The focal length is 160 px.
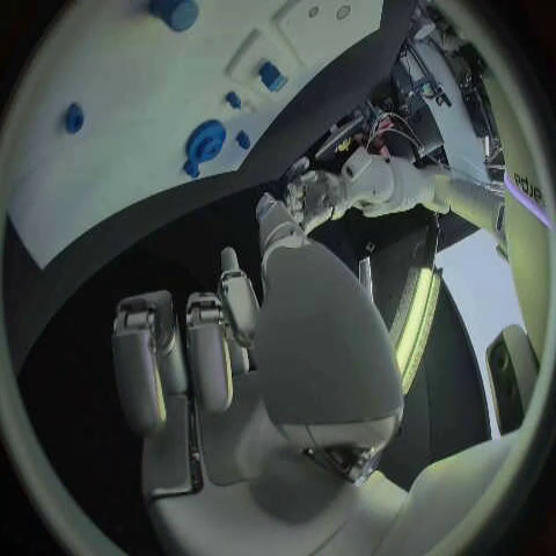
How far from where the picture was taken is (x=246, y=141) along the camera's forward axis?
0.743ft

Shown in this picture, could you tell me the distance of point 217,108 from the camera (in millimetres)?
142

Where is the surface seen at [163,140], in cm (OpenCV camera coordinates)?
(-12.4, -12.4, 12.4)

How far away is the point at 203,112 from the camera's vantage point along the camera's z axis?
13.3 centimetres

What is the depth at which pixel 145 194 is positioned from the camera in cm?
16.5

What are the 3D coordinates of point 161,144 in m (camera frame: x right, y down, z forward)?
(-0.127, -0.122, 0.125)

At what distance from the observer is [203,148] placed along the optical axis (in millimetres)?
168

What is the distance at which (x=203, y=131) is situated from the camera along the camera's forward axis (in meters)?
0.15

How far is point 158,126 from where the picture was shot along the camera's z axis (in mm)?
103

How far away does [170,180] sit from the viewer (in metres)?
0.19

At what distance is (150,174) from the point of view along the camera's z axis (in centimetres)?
14.5
